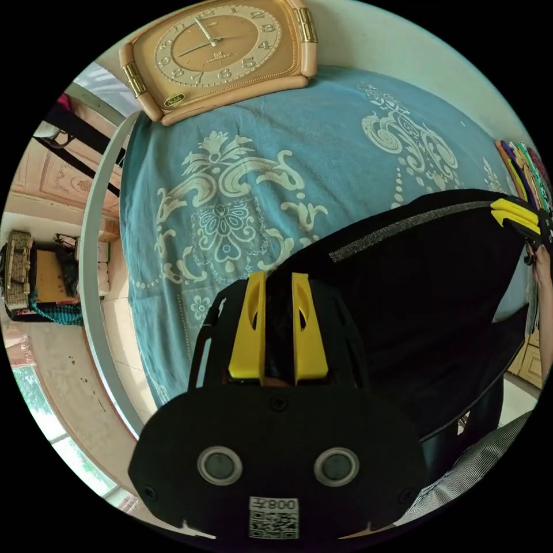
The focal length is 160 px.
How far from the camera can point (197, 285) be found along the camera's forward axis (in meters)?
0.178

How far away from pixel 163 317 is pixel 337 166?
29.4 centimetres

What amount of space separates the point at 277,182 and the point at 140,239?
21.3 cm

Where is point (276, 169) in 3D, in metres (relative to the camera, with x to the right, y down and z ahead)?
(-0.003, -0.132, 0.166)

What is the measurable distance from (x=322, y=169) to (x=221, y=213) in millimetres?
130

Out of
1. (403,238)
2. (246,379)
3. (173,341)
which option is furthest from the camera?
(173,341)

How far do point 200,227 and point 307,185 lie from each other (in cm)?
13.4

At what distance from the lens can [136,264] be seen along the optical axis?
0.612 feet

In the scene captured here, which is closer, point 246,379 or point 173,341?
point 246,379

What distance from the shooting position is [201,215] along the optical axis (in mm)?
175

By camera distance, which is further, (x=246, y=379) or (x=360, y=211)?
(x=360, y=211)

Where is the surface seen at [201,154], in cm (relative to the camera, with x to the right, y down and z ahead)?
(-11.1, -18.2, 17.5)

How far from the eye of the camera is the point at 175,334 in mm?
182

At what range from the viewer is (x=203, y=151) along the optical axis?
0.574 ft

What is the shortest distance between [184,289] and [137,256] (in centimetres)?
10.7

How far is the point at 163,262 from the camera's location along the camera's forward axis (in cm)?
17.9

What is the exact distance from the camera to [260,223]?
16.9 cm

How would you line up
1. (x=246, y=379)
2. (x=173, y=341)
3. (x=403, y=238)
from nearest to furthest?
(x=246, y=379) → (x=403, y=238) → (x=173, y=341)

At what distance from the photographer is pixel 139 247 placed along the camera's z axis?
18.5 centimetres

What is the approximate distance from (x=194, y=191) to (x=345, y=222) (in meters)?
0.190

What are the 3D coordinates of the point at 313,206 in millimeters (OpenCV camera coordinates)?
(38, -81, 163)

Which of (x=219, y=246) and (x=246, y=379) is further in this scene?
(x=219, y=246)

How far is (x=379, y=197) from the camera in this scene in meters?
0.154
